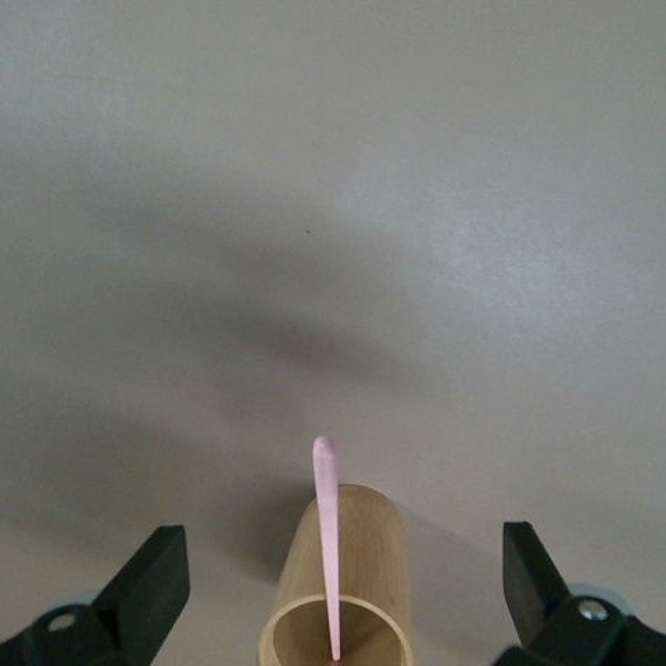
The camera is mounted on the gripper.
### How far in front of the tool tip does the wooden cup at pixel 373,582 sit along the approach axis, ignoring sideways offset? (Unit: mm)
114 mm

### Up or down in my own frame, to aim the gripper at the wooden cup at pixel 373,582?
down

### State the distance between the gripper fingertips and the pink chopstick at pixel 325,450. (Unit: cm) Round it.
3 cm

